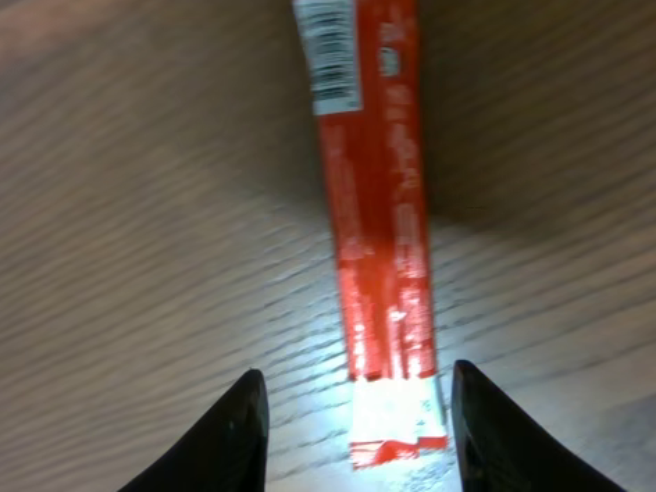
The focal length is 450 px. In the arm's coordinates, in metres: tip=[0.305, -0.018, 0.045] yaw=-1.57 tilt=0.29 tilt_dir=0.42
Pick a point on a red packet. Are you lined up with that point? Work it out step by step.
Red packet: at (357, 25)
Spot straight below the gripper: (366, 330)
Error right in the picture: about -0.002 m
Error up in the picture: about 0.085 m
Picture right, in the arm's axes = (cos(yaw), sin(yaw)) = (cos(-1.57), sin(-1.57)) = (0.001, -1.000)
Picture up, in the arm's axes = (-sin(yaw), cos(yaw)) = (1.000, 0.001)
Move = error right * picture right + error up * picture up = -0.002 * (0.001, -1.000) + 0.085 * (1.000, 0.001) = (0.085, 0.002) m
Goal = tip + move = (0.305, -0.018) + (0.085, 0.002) = (0.390, -0.016) m
Length of the move = sqrt(0.085^2 + 0.002^2) = 0.085 m
Lined up (within 0.02 m)? 0.085 >= 0.02, so no
